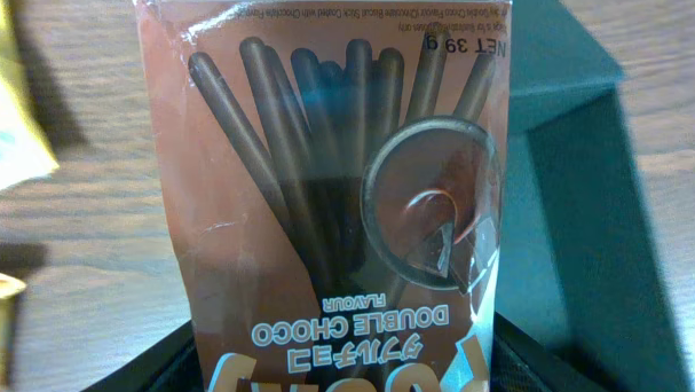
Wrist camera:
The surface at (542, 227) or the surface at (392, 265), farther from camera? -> surface at (542, 227)
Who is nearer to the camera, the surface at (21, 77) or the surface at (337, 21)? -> surface at (337, 21)
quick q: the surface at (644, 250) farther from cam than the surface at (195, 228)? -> yes
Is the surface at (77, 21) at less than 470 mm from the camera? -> yes
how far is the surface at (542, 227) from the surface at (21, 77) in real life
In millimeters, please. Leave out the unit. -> 332
